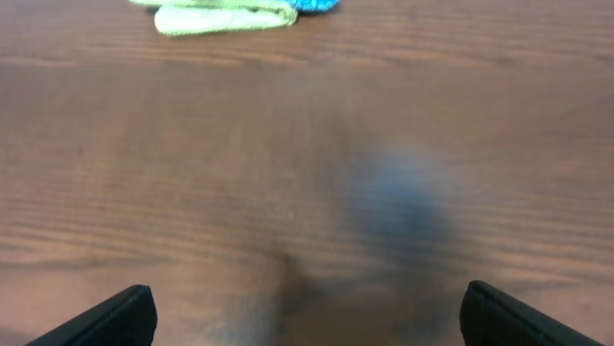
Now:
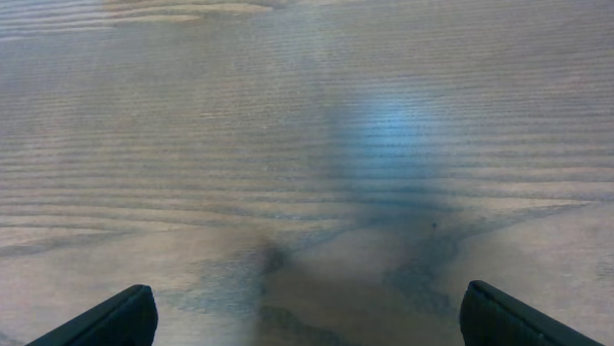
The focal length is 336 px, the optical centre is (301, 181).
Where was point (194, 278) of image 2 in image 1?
[219, 311]
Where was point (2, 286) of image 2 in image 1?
[44, 297]
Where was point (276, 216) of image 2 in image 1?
[297, 261]
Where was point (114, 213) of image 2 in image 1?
[150, 240]
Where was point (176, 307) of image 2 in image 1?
[201, 336]
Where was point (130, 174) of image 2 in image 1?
[167, 205]
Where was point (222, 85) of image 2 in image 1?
[258, 131]
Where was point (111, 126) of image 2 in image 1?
[153, 157]
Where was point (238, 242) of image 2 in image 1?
[261, 281]
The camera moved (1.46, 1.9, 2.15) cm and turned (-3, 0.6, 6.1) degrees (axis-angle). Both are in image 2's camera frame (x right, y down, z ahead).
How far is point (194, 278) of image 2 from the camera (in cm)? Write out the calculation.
In image 1: (219, 311)
Lens distortion: small
Without the rotation = (219, 311) rotated by (3, -0.6, -6.1) degrees = (230, 299)
Disparity in x = 230 − 194 = 36 px
Pixels from centre = 230 − 301 = -71 px
Depth = (focal length × move right − pixels from centre × move ahead) / disparity = (336 × 1.46 − (-71) × 2.15) / 36 = (490.56 − (-152.65)) / 36 = 643.21 / 36 = 17.9 cm
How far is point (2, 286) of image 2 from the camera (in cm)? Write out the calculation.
In image 1: (44, 297)
Lens distortion: small
Without the rotation = (44, 297) rotated by (3, -0.6, -6.1) degrees = (56, 305)
Disparity in x = 56 − 2 = 54 px
Pixels from centre = 56 − 301 = -245 px
Depth = (focal length × move right − pixels from centre × move ahead) / disparity = (336 × 1.46 − (-245) × 2.15) / 54 = (490.56 − (-526.75)) / 54 = 1017.31 / 54 = 18.8 cm
